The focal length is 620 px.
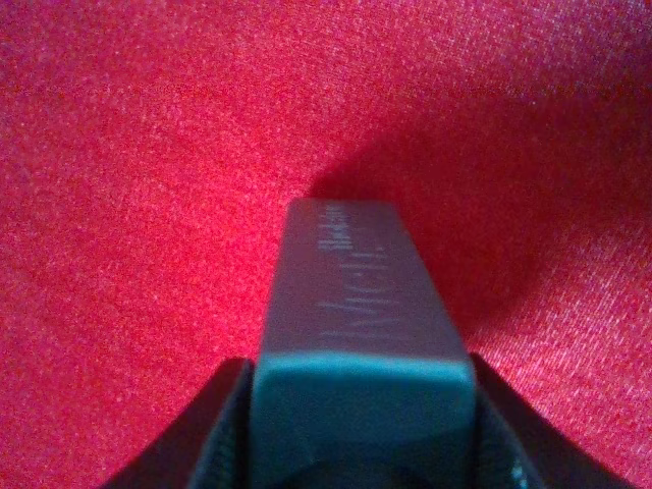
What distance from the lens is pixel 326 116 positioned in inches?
7.54

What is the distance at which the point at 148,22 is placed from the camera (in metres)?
0.20

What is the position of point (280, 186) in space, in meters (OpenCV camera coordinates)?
(-0.014, -0.018, 0.201)

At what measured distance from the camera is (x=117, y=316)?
0.23m

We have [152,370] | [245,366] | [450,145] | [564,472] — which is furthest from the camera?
[152,370]

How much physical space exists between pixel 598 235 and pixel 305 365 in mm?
119

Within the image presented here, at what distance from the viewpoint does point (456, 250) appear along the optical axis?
0.19 m

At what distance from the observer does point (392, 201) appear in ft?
0.63

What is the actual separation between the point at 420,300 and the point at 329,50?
99 mm

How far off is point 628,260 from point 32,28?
0.20 metres

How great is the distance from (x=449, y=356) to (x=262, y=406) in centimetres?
3.0

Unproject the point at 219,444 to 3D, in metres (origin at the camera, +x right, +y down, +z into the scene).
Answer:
(-0.015, 0.029, 0.089)

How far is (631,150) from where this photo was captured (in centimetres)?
17.1

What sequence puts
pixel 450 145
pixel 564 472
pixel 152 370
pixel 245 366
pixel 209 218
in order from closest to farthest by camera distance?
pixel 564 472, pixel 245 366, pixel 450 145, pixel 209 218, pixel 152 370

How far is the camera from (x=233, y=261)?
0.695 ft

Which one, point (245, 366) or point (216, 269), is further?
point (216, 269)

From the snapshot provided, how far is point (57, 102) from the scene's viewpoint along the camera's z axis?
21.6 cm

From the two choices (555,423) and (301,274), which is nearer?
(301,274)

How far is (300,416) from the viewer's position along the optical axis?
0.09 metres

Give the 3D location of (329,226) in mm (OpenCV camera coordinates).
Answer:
(1, -4, 161)

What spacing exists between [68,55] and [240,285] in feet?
0.32

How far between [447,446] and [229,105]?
13.7 cm

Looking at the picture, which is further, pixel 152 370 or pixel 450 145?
pixel 152 370
